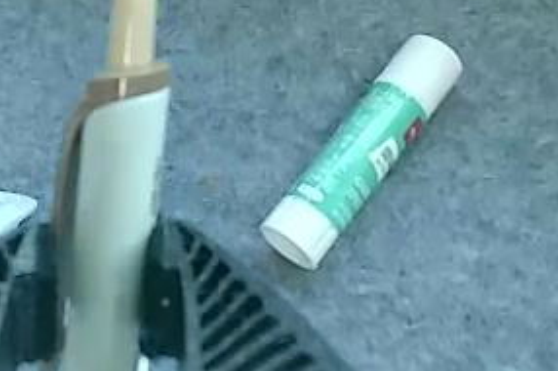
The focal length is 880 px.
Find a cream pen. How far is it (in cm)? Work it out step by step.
Position in the image: (110, 176)
Opposite edges: (55, 257), (143, 266)
Size in the image = √((143 - 55)² + (266 - 257)²) = 88 px
Actual size ≈ 1.3 cm
Depth = focal length × actual size / size in the image = 880 × 1.3 / 88 = 13.0 cm
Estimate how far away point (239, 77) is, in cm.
31.5
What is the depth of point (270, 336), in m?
0.10
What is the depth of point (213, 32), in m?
0.33
